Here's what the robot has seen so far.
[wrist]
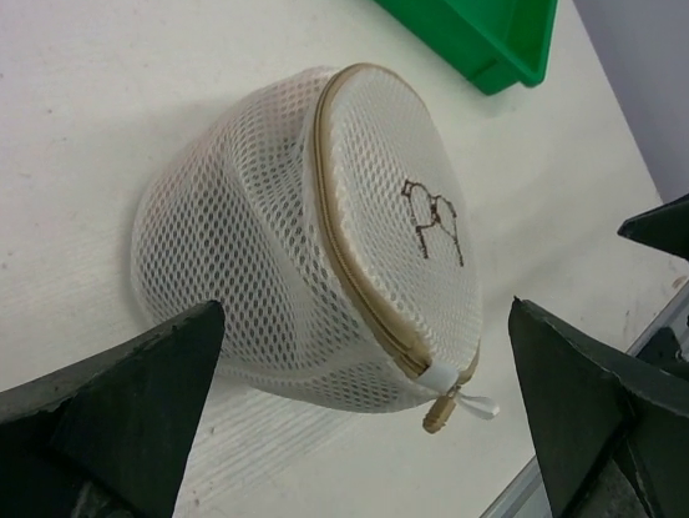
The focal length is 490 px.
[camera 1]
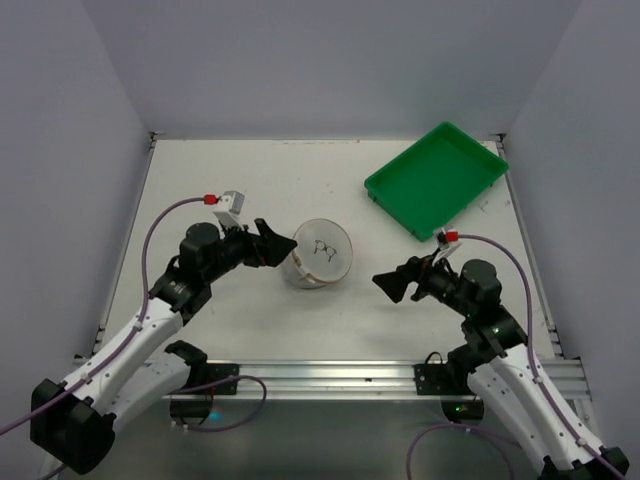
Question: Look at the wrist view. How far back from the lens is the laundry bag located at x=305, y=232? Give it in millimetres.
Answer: About 189 mm.

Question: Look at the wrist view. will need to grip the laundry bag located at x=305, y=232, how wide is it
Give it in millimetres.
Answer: About 181 mm.

